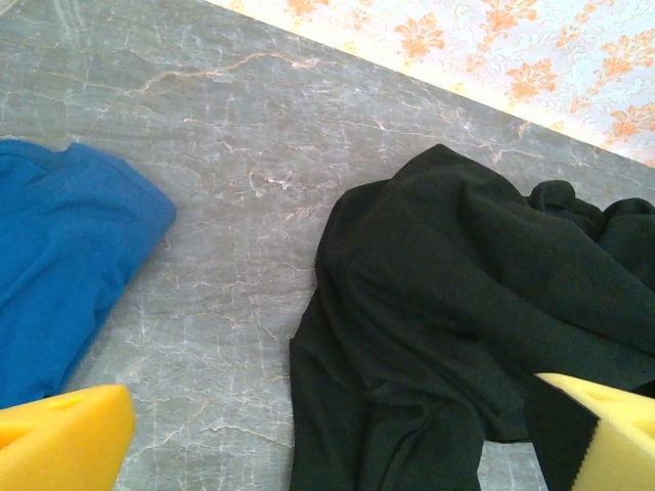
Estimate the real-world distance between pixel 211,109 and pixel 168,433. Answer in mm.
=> approximately 277 millimetres
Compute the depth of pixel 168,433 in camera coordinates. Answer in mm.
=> approximately 245 millimetres
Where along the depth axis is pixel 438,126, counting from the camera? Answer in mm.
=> approximately 447 millimetres
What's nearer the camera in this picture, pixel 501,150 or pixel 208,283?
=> pixel 208,283
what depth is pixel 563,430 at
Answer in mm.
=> approximately 79 millimetres
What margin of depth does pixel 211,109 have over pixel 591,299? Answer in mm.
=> approximately 123 millimetres
